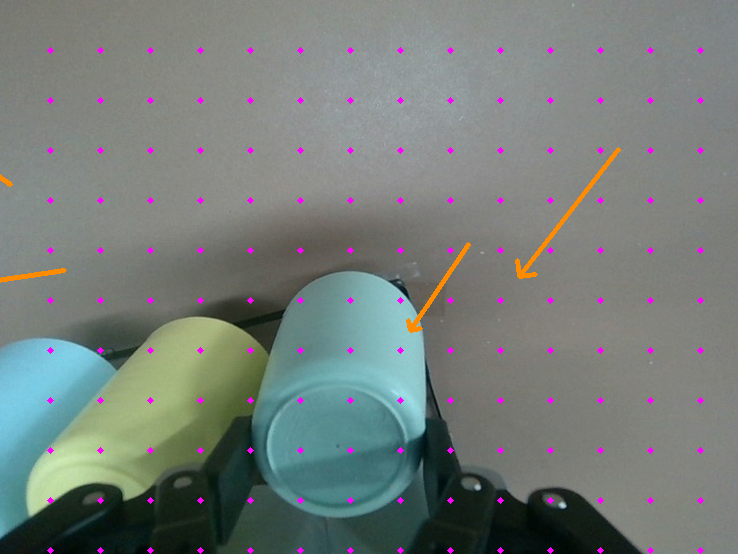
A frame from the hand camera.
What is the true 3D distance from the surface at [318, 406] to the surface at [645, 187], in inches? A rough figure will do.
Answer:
Approximately 10 inches.
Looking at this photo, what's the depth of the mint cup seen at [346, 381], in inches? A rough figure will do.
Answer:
Approximately 5 inches.
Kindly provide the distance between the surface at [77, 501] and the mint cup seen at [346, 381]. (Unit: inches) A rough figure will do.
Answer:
Approximately 3 inches.
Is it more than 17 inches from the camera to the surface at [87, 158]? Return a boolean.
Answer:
False
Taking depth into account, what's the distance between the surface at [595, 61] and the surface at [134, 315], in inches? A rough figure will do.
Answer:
Approximately 13 inches.
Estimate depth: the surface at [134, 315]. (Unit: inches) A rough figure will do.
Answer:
Approximately 11 inches.
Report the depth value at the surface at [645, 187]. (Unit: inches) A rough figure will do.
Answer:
Approximately 11 inches.
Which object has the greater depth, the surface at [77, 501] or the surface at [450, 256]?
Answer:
The surface at [450, 256].
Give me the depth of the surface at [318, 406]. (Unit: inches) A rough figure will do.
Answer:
Approximately 5 inches.
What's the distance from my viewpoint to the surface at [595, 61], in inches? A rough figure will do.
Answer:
Approximately 10 inches.
